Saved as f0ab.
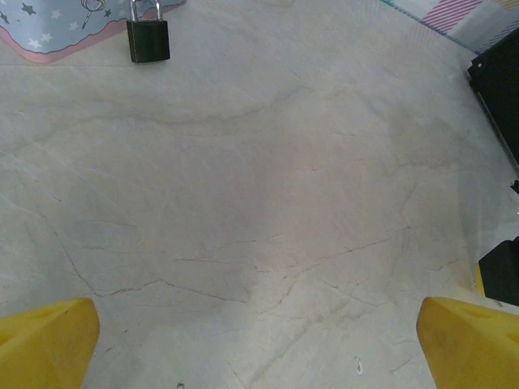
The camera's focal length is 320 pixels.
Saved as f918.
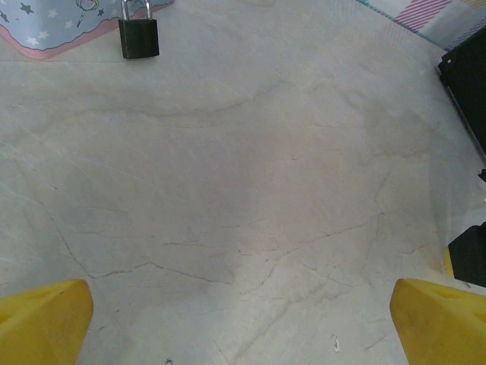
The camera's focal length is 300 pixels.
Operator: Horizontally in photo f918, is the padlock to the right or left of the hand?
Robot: left
